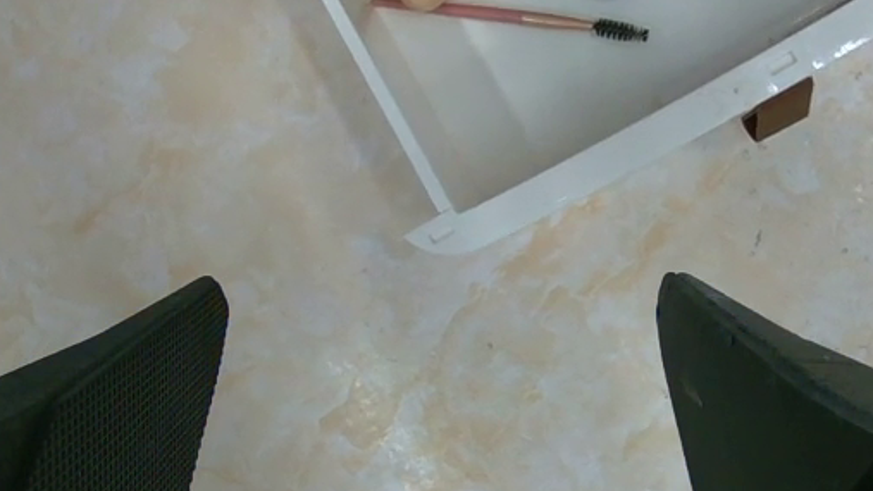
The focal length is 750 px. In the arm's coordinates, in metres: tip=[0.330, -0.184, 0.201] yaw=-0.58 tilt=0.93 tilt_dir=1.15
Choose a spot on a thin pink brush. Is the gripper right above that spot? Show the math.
Thin pink brush: at (619, 31)
Where the gripper would land: (527, 260)
Offset right in the image ≈ 0.040 m
Offset up in the image ≈ 0.094 m
Image right, in the arm's axes = (cos(yaw), sin(yaw)) = (cos(-0.58), sin(-0.58)) = (0.836, -0.548)
Image up, in the arm's axes = (-sin(yaw), cos(yaw)) = (0.548, 0.836)
Move = offset right × image right + offset up × image up = 0.040 × (0.836, -0.548) + 0.094 × (0.548, 0.836) = (0.085, 0.057) m
New position = tip + move = (0.330, -0.184) + (0.085, 0.057) = (0.415, -0.127) m
Distance to move = √(0.085² + 0.057²) = 0.102 m
Lined up (within 0.02 m)? 0.102 ≥ 0.02, so no
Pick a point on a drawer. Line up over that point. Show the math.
Drawer: at (532, 111)
Where the gripper would land: (527, 260)
Offset right in the image ≈ 0.004 m
Offset up in the image ≈ 0.063 m
Image right, in the arm's axes = (cos(yaw), sin(yaw)) = (cos(-0.58), sin(-0.58)) = (0.836, -0.548)
Image up, in the arm's axes = (-sin(yaw), cos(yaw)) = (0.548, 0.836)
Move = offset right × image right + offset up × image up = 0.004 × (0.836, -0.548) + 0.063 × (0.548, 0.836) = (0.038, 0.050) m
New position = tip + move = (0.330, -0.184) + (0.038, 0.050) = (0.368, -0.134) m
Distance to move = √(0.038² + 0.050²) = 0.063 m
Lined up before moving (within 0.02 m)? 0.063 ≥ 0.02, so no
